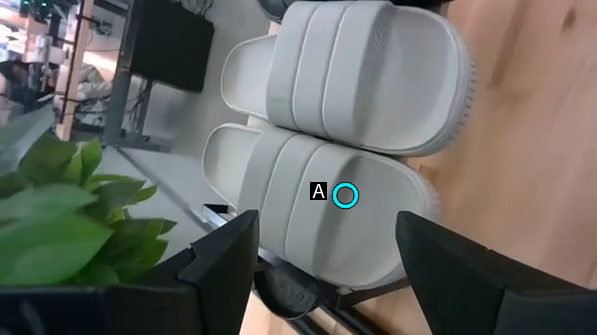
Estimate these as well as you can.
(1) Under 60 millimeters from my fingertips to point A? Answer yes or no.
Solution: No.
